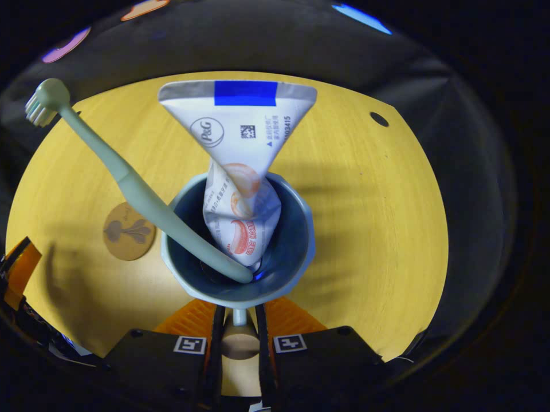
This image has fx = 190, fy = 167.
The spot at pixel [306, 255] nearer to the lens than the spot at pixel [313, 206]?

yes

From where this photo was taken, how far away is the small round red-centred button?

small round red-centred button not visible

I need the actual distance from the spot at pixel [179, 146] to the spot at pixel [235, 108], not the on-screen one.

about 19.7 centimetres

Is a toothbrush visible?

yes

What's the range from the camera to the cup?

about 8.8 centimetres

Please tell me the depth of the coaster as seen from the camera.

about 15.8 centimetres

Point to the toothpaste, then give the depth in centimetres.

[239, 165], 6.5 centimetres

